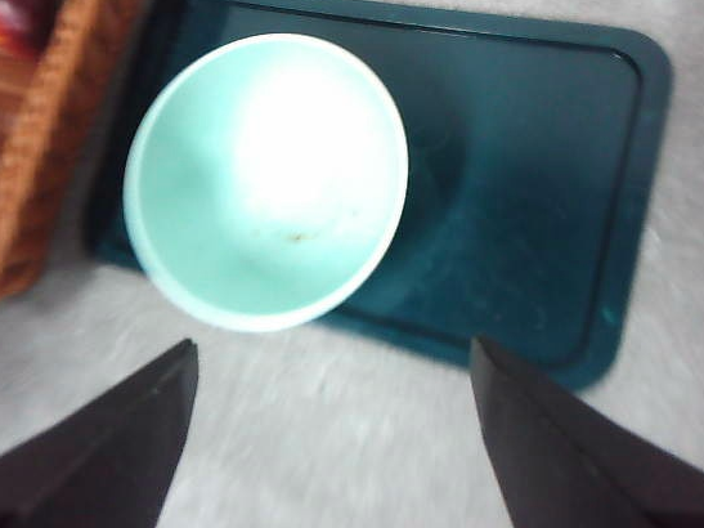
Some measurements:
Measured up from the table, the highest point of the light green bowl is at six centimetres.
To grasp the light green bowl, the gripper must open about twelve centimetres.
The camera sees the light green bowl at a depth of twenty-nine centimetres.
